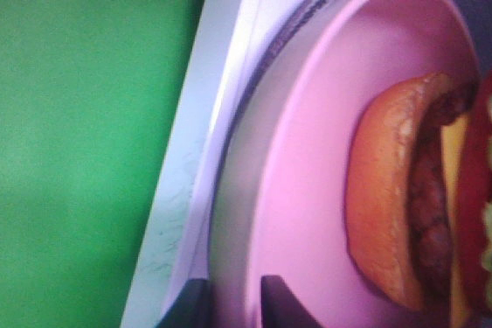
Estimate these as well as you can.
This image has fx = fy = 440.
How far left or right, up or down, and forward or back must the fingertips move to reach the burger at column 423, row 191? (Unit: centimetres) Reply in plain English.

Expressed in the hand's own frame, the displacement to the burger at column 423, row 191 is 7.5 cm to the right, 1.2 cm up and 5.6 cm forward.

